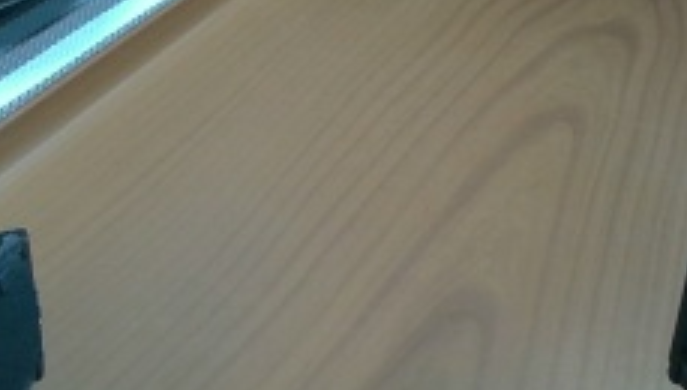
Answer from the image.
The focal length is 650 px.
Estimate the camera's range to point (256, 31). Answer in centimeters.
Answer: 24.9
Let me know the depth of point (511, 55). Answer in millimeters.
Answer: 266
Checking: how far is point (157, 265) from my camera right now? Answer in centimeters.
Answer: 17.3
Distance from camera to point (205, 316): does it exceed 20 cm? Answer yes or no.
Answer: no
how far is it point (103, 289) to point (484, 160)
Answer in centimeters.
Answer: 12.9
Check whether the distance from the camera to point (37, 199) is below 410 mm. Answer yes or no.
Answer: yes
